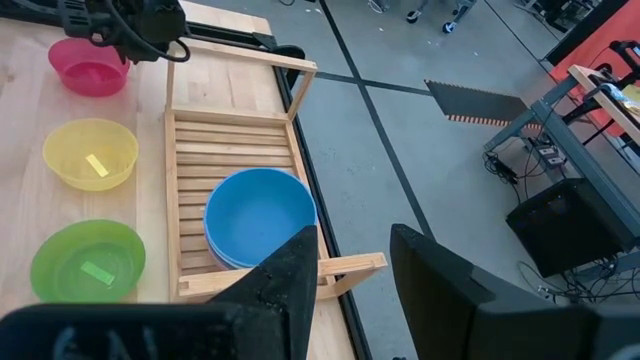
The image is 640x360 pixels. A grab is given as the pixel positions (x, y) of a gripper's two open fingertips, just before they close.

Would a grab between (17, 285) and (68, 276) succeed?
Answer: Yes

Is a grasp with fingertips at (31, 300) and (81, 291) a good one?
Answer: No

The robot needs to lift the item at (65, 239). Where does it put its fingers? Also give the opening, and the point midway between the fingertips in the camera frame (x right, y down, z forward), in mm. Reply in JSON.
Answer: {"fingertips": [[103, 253], [109, 217]], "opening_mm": 55, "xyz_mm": [-302, 72, 451]}

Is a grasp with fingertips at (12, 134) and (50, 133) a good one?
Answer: No

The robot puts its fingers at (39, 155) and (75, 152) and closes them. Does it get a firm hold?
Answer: Yes

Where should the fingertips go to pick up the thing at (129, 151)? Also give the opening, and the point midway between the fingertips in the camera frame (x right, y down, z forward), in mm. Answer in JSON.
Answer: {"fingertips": [[119, 155], [144, 152]], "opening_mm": 38, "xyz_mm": [-311, -48, 529]}

